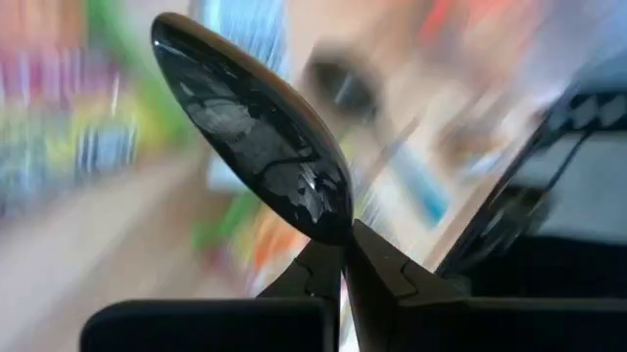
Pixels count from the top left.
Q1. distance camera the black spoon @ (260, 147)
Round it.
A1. approximately 8 centimeters

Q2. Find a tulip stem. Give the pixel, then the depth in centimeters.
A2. I don't see the tulip stem anywhere in the frame.

